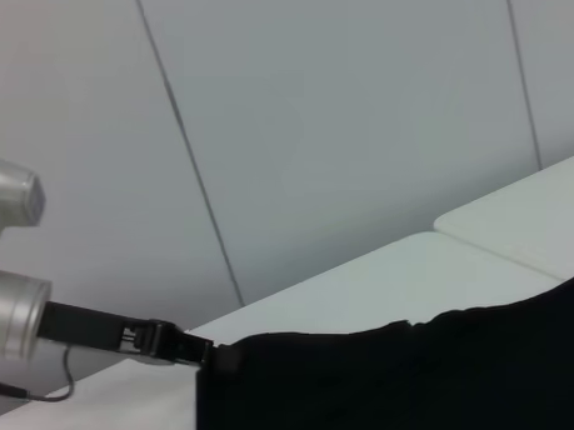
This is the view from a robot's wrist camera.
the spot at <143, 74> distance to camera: 73.1 cm
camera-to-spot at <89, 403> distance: 66.7 cm
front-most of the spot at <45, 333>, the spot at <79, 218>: the spot at <45, 333>
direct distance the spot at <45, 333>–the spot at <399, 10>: 49.7 cm
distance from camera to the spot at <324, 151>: 81.1 cm
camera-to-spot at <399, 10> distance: 79.4 cm
